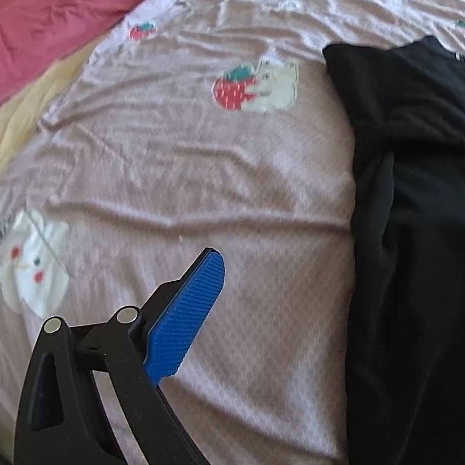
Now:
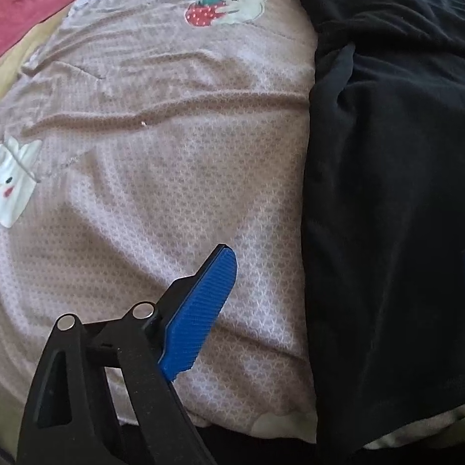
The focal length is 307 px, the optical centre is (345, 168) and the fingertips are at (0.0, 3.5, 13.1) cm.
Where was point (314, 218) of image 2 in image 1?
[357, 358]
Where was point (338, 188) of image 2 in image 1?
[379, 331]
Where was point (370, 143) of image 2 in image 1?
[410, 285]
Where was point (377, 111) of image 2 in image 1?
[419, 253]
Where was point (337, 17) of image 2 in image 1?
[376, 118]
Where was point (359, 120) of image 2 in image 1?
[401, 261]
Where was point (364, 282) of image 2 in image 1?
[397, 405]
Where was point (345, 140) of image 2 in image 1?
[388, 285]
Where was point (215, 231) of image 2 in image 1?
[266, 364]
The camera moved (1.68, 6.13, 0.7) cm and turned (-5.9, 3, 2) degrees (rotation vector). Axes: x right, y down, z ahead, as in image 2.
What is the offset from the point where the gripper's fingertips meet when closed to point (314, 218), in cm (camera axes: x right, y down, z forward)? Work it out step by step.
Same point in image 1: (357, 358)
Lens distortion: too large to triangulate
Estimated depth ≈ 14.0 cm
Right of the camera = (x - centre x) × depth / focal length = (314 - 345) × 14.0 / 307 = -1.4 cm
Down from the camera = (y - centre y) × depth / focal length = (218 - 168) × 14.0 / 307 = 2.3 cm
Offset = (right, down, depth) - fingertips = (-1.4, 2.3, 14.0) - (0.0, 3.5, 13.1) = (-1.4, -1.2, 0.9) cm
Would the fingertips close on that exact spot? maybe
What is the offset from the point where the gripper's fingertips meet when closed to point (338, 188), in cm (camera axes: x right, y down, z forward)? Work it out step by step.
Same point in image 1: (379, 331)
Lens distortion: too large to triangulate
Estimated depth ≈ 14.8 cm
Right of the camera = (x - centre x) × depth / focal length = (338 - 345) × 14.8 / 307 = -0.3 cm
Down from the camera = (y - centre y) × depth / focal length = (188 - 168) × 14.8 / 307 = 1.0 cm
Offset = (right, down, depth) - fingertips = (-0.3, 1.0, 14.8) - (0.0, 3.5, 13.1) = (-0.3, -2.5, 1.7) cm
Would the fingertips close on that exact spot? no
